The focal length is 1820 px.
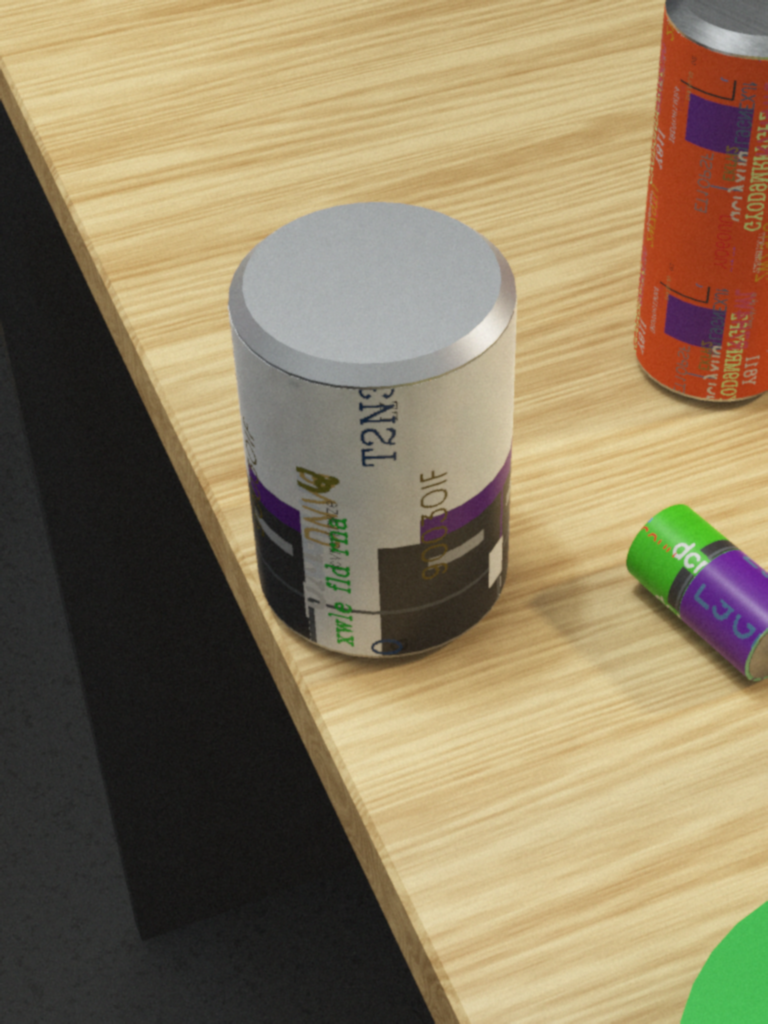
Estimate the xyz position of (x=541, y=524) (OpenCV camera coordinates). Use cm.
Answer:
(4.8, 0.4, 55.4)

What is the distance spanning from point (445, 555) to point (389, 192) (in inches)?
8.97

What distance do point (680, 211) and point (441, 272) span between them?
0.361 ft

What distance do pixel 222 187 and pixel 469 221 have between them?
95 mm

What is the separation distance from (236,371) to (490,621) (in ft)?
0.363

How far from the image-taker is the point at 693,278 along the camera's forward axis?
0.554 metres

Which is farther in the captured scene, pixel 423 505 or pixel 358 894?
pixel 358 894

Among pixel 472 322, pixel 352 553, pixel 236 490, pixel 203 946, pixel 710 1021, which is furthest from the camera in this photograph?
pixel 203 946

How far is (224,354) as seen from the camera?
0.614m

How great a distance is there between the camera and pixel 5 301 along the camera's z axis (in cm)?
98.2

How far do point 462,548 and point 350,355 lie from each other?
0.075 metres

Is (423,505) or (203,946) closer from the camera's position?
(423,505)

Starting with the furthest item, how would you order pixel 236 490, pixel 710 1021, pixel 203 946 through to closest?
pixel 203 946 > pixel 236 490 > pixel 710 1021

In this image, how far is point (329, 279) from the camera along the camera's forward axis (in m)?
0.464

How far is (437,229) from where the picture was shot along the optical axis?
1.568ft

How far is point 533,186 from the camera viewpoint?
677 mm

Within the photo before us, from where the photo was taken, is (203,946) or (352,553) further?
(203,946)

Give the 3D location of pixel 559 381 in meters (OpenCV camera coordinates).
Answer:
(0.058, -0.043, 0.600)

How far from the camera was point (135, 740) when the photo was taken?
50.04 inches

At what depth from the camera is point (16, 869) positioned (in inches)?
58.68

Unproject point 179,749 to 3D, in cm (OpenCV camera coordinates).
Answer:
(-14.6, 16.9, 129.6)

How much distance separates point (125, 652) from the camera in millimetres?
1206

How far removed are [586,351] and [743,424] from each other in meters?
0.060
